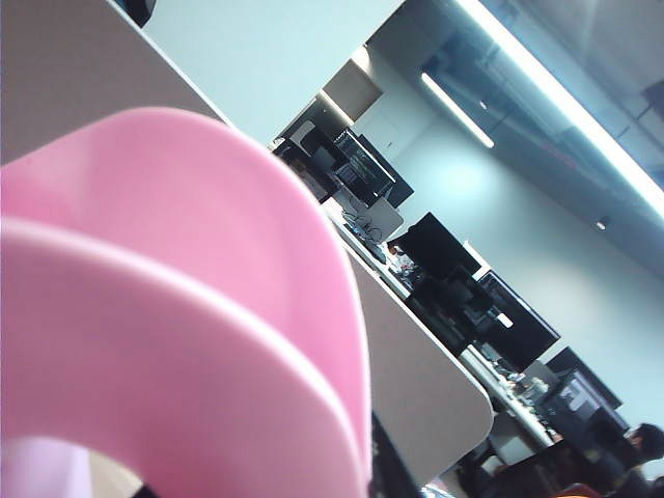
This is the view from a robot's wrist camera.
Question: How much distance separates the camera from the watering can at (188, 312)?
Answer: 0.067 m

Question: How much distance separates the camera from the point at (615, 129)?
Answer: 4.059 m

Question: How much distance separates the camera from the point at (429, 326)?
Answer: 2.640 m

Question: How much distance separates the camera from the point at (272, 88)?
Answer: 2.150 m

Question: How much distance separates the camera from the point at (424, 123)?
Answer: 5.380 m

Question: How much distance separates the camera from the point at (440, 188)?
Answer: 5.261 m

